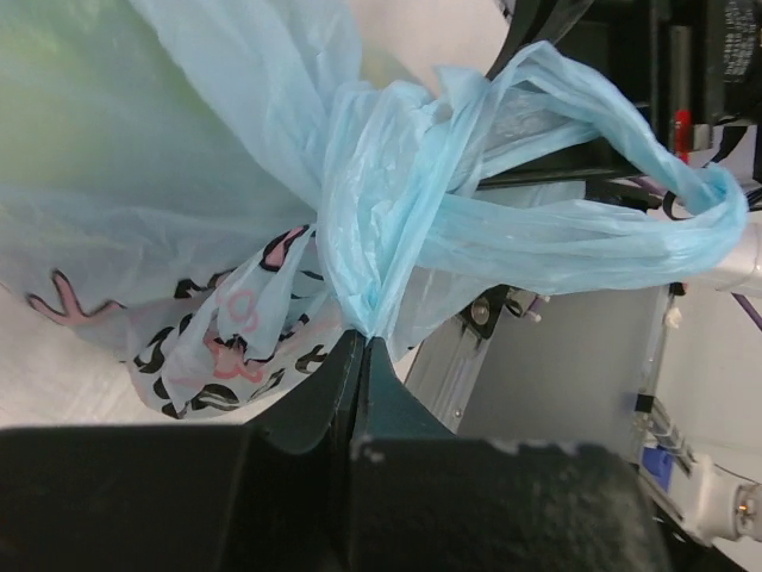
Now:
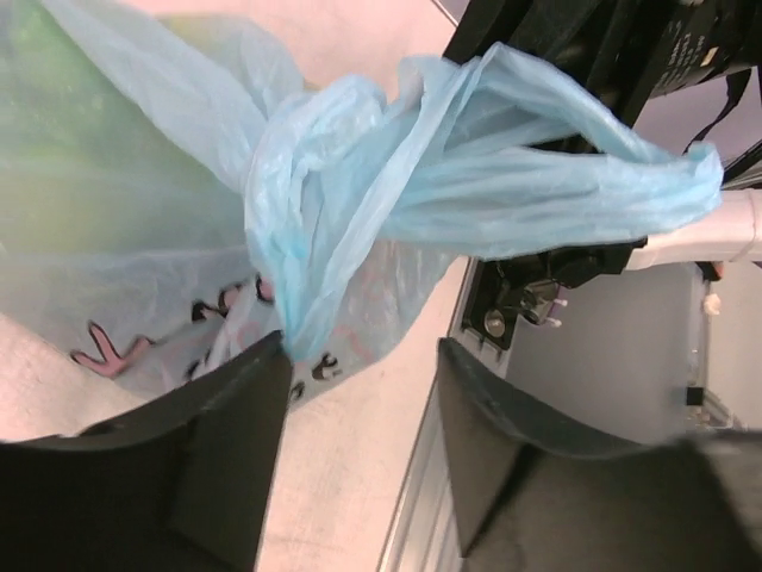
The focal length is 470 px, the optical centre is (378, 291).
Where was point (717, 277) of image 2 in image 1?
[682, 292]
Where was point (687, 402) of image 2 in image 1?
[636, 408]
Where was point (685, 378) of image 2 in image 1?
[637, 385]
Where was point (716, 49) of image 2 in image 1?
moved
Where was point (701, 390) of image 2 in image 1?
[651, 398]
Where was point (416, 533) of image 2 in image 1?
hidden
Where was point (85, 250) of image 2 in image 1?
[54, 169]
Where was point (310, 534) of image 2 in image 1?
hidden
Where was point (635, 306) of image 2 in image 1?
[607, 310]
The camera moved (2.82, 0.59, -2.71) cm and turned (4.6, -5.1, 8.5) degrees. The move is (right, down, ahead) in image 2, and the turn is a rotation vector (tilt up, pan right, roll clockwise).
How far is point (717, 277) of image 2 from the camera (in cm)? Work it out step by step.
Same point in image 1: (682, 292)
Lens distortion: small
Corrected for the turn = (682, 292) rotated by (-4.6, 5.1, -8.5) degrees = (744, 280)
Disparity in x = 744 − 717 = 27 px
Pixels from centre = 744 − 378 = 366 px
Depth = (focal length × move right − pixels from centre × move ahead) ÷ disparity = (470 × 2.82 − 366 × (-2.71)) ÷ 27 = (1325.4 − (-991.86)) ÷ 27 = 2317.26 ÷ 27 = 85.8 cm
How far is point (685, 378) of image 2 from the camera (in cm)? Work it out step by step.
Same point in image 1: (637, 385)
Lens distortion: small
Corrected for the turn = (637, 385) rotated by (-4.6, 5.1, -8.5) degrees = (715, 386)
Disparity in x = 715 − 685 = 30 px
Pixels from centre = 715 − 378 = 337 px
Depth = (focal length × move right − pixels from centre × move ahead) ÷ disparity = (470 × 2.82 − 337 × (-2.71)) ÷ 30 = (1325.4 − (-913.27)) ÷ 30 = 2238.67 ÷ 30 = 74.6 cm
